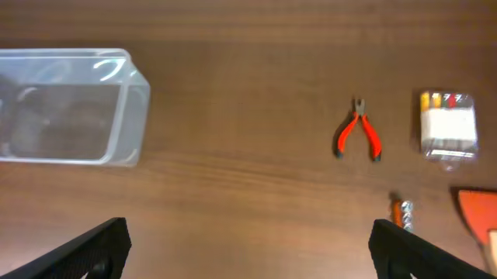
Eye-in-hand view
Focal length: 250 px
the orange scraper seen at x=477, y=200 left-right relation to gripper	right
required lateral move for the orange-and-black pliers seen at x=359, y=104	right
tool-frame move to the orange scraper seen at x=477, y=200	33.6 cm to the right, then 16.3 cm down, then 22.6 cm forward
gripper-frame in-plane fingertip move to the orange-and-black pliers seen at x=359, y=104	19.4 cm to the right, then 5.5 cm down
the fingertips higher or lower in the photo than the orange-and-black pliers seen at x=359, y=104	lower
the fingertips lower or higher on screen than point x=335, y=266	higher
